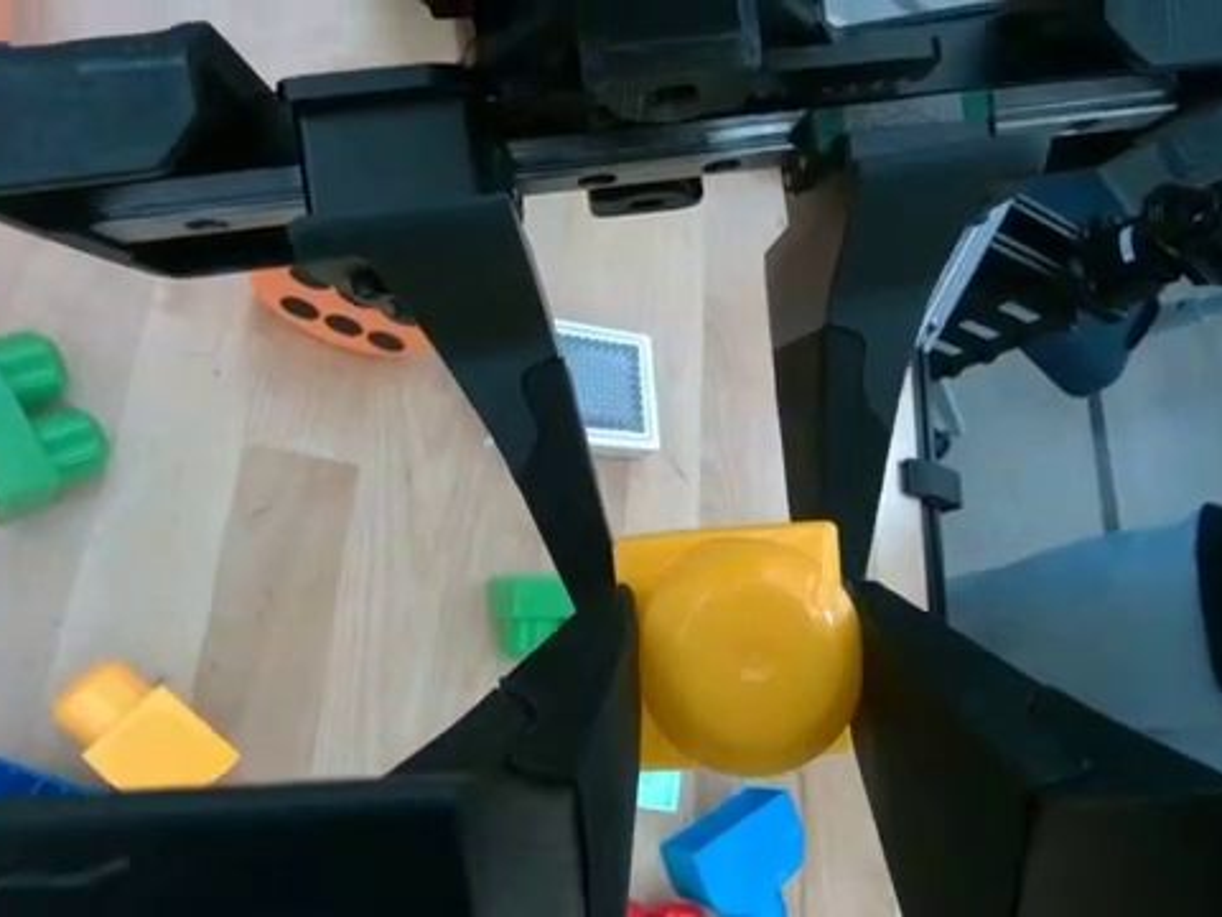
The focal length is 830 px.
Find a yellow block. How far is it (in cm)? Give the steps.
Location: (747, 620)
Opposite edges: (729, 530), (760, 775)
Size in the image = √((760 - 729)² + (775 - 530)²) = 247 px
Actual size ≈ 2.8 cm
Distance = focal length × actual size / size in the image = 830 × 2.8 / 247 = 9.4 cm
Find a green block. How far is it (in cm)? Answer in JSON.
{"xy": [29, 444], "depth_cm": 28.4}
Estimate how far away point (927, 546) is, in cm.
56.3
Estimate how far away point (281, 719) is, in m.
0.33
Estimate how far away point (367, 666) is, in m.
0.35
